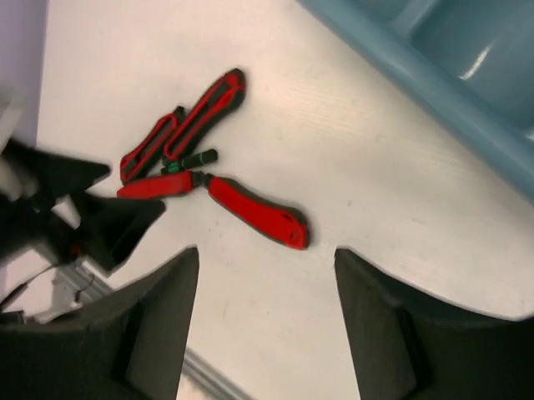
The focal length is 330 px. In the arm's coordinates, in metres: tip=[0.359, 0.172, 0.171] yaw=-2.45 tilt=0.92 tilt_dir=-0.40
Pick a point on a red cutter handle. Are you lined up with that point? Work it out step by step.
Red cutter handle: pixel (280, 222)
Where the gripper would land if lowered straight down: (371, 216)
Offset right in the image ≈ -0.086 m
Offset up in the image ≈ -0.008 m
Image right, in the arm's axes = (cos(yaw), sin(yaw)) = (cos(-2.45), sin(-2.45)) = (-0.770, -0.638)
Image up, in the arm's axes = (-sin(yaw), cos(yaw)) = (0.638, -0.770)
Move = offset right * image right + offset up * image up = -0.086 * (-0.770, -0.638) + (-0.008) * (0.638, -0.770) = (0.061, 0.061) m
Goal = tip + move = (0.359, 0.172) + (0.061, 0.061) = (0.420, 0.233) m
Distance to move = sqrt(0.061^2 + 0.061^2) = 0.086 m
Lined up (within 0.02 m)? 0.086 >= 0.02, so no
